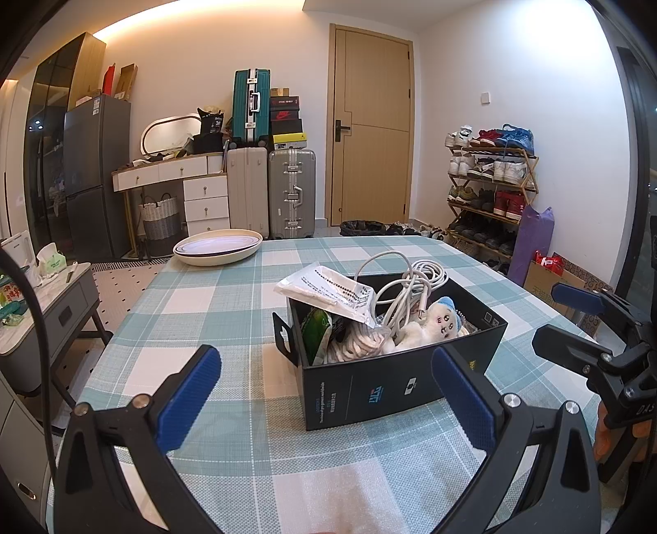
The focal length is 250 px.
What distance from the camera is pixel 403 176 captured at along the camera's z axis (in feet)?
8.070

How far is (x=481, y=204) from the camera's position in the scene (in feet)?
4.617

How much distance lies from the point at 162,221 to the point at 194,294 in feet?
5.588

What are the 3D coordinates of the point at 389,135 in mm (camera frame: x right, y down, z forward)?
(624, -1396, 2232)

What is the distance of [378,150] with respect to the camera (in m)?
2.279

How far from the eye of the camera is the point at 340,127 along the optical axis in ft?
6.877

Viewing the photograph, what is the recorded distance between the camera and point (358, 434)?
0.166m

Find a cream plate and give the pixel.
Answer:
(218, 247)

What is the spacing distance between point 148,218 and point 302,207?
122.8cm

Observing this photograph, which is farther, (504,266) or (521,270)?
(504,266)

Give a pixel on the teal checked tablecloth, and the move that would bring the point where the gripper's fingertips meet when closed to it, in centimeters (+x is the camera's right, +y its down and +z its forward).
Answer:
(205, 312), offset (-16.4, 1.9, 17.9)

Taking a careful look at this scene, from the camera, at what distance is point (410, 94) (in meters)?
2.067

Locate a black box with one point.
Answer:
(394,390)

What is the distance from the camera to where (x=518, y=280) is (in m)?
1.120

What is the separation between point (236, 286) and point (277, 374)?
0.655 ft

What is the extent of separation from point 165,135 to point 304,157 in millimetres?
1343

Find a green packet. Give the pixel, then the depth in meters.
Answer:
(314, 333), 0.199 meters

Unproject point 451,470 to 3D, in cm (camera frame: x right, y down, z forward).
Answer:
(9.1, 14.5, 12.6)

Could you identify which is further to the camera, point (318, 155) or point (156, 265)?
point (318, 155)

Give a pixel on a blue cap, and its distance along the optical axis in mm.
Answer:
(448, 303), 202 mm

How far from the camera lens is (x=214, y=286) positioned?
0.379 m

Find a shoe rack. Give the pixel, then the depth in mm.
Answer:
(489, 189), 1429 mm
